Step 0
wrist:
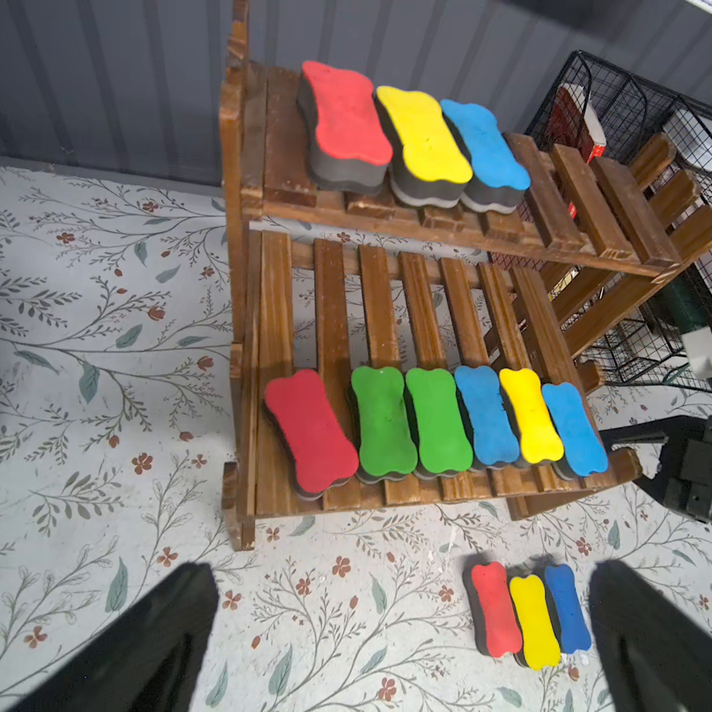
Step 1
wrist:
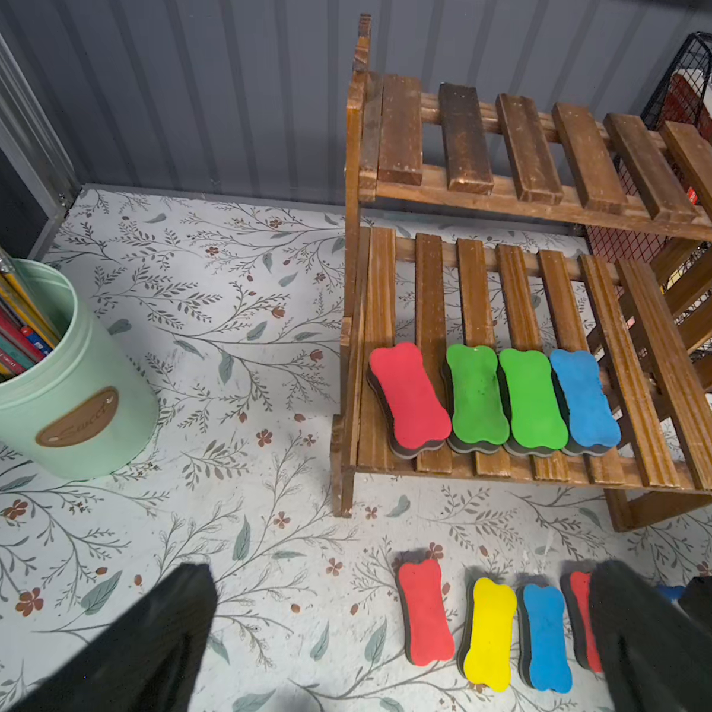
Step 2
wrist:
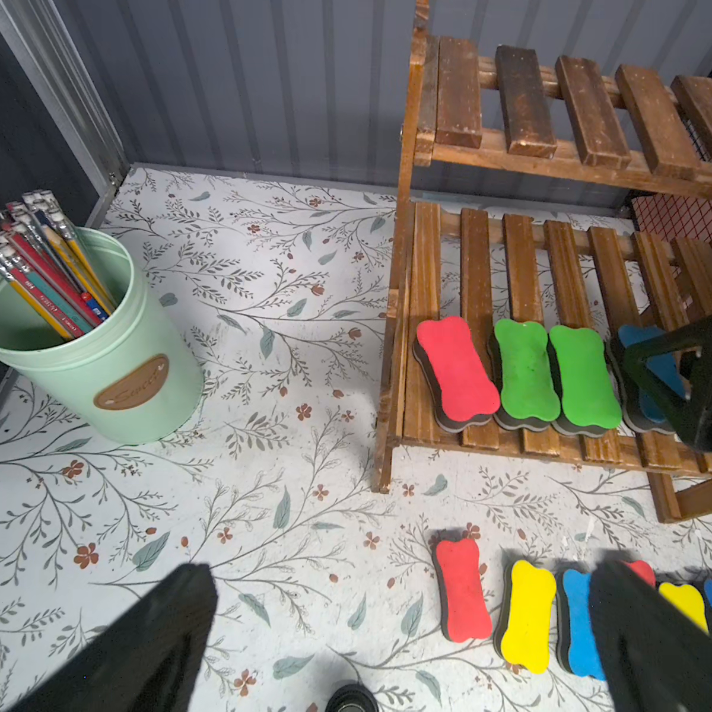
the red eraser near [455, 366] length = 2.8 in
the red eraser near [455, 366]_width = 1.5 in
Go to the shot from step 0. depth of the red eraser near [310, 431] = 9.4 in
